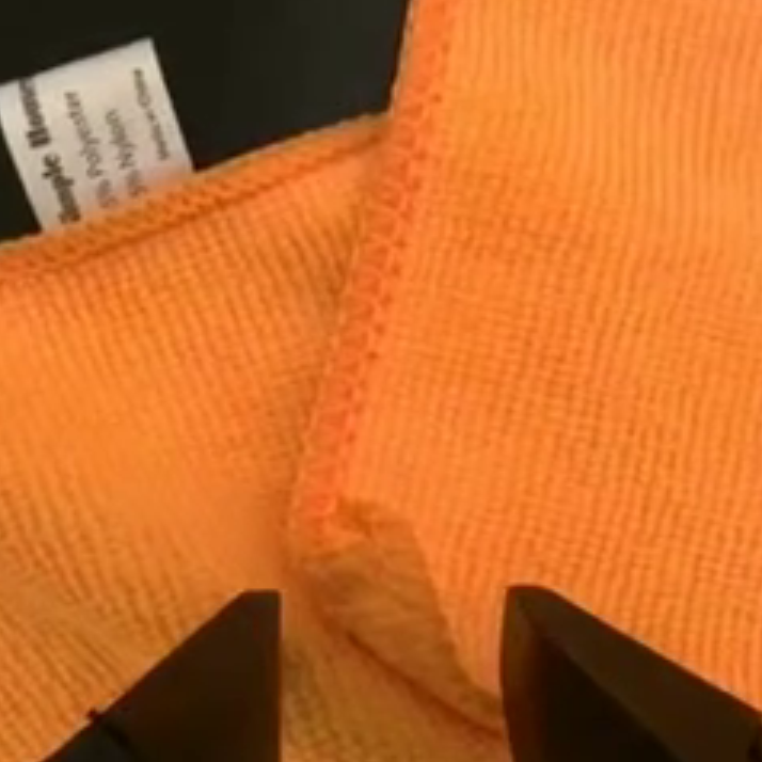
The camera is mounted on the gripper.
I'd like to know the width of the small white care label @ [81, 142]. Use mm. About 21 mm across.
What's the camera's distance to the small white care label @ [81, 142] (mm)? 130 mm from the camera.
